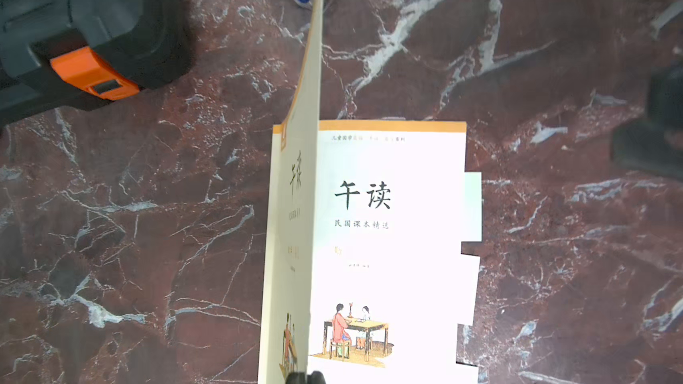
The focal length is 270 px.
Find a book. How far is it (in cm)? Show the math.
Position in the image: (375, 204)
Opposite edges: (268, 223), (480, 236)
Size in the image = √((480 - 268)² + (236 - 223)²) = 212 px
Actual size ≈ 17.6 cm
Distance = focal length × actual size / size in the image = 270 × 17.6 / 212 = 22.4 cm
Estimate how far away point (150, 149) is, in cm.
26.7
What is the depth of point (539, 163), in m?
0.209
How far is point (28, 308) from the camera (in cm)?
29.0
